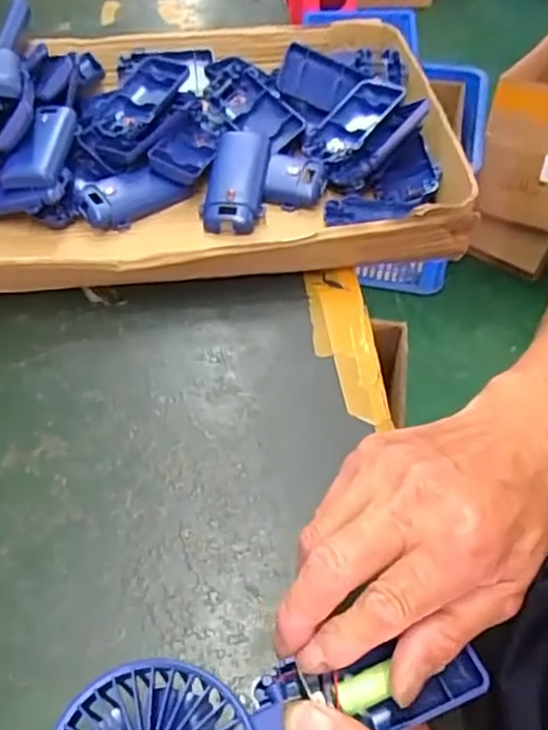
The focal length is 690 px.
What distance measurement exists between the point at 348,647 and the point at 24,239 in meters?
0.40

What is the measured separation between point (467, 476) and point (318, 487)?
0.415 feet

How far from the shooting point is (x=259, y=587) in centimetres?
35.6

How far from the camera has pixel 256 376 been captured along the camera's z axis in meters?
0.45

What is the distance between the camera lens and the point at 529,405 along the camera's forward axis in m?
0.32

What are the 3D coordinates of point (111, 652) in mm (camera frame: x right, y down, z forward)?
(-83, 146, 330)

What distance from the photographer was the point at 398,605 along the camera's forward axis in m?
0.27

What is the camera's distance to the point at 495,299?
59.36 inches

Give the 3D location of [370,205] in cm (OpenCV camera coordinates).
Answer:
(7.2, -12.2, 55.6)

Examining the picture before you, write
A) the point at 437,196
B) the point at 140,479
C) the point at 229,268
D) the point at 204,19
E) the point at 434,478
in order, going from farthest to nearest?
the point at 204,19, the point at 437,196, the point at 229,268, the point at 140,479, the point at 434,478

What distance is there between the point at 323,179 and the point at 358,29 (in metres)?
0.21

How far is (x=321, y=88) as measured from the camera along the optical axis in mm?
620

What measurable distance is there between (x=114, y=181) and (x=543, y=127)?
3.641ft

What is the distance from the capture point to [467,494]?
27.1 cm

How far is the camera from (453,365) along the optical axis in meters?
1.44

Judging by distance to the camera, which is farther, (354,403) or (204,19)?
(204,19)

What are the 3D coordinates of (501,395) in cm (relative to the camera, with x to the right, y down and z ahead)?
(10.4, 1.6, 32.9)

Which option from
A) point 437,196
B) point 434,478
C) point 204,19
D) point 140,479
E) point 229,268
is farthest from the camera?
point 204,19

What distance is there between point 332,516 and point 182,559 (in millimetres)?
114

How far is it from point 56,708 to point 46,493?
0.403 ft

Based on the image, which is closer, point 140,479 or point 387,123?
point 140,479

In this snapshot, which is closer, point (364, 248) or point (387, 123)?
point (364, 248)

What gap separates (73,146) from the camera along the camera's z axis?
56.6cm
